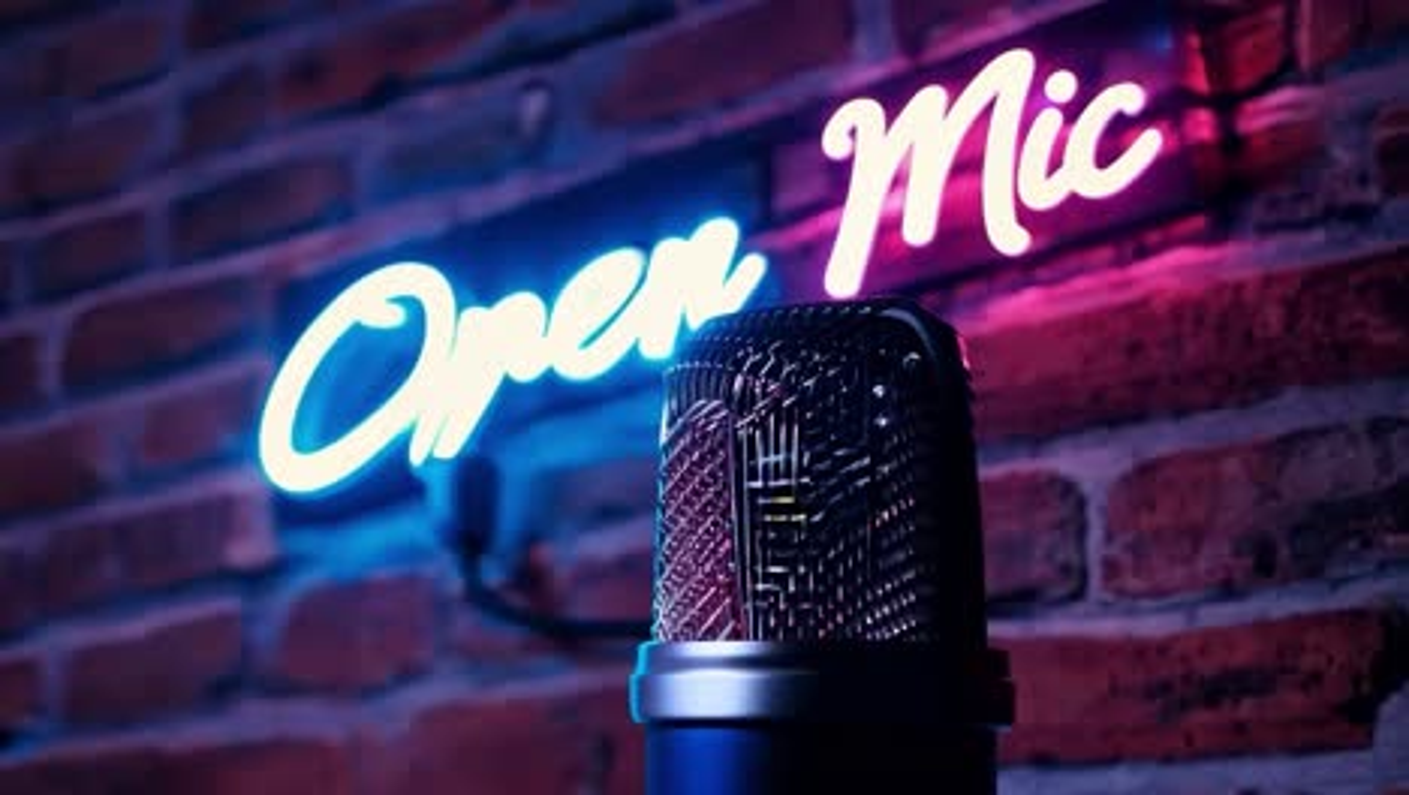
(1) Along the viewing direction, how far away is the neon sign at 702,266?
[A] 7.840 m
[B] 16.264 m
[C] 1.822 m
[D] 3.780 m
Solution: C
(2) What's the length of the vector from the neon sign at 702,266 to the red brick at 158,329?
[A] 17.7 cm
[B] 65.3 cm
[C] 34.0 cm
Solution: B
